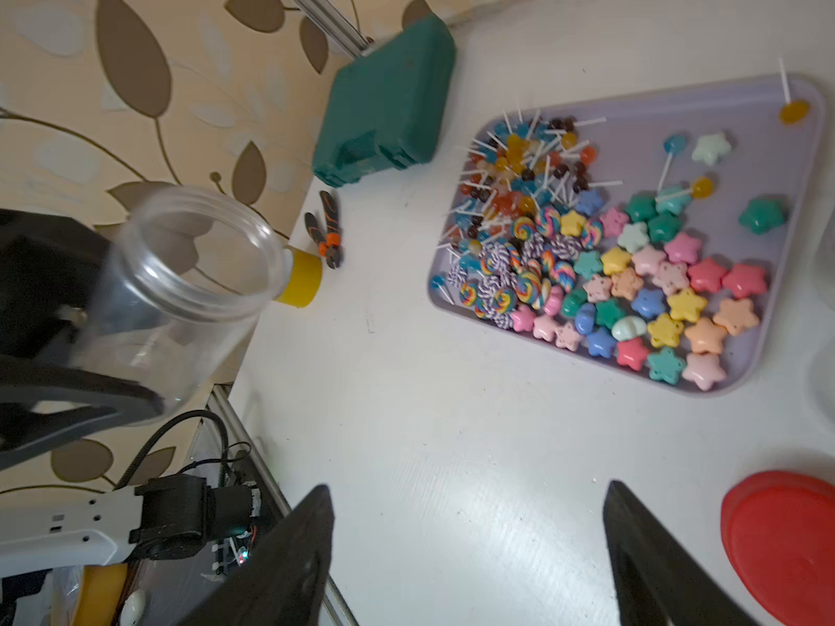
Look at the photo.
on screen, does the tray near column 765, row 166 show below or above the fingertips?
Above
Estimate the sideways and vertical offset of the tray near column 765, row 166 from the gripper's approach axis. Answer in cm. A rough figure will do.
21 centimetres to the right and 6 centimetres up
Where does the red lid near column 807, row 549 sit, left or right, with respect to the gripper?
Right
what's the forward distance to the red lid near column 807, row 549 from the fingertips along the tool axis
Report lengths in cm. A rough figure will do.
Around 5 centimetres
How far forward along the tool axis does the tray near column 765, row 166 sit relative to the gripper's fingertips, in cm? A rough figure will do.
Around 20 centimetres
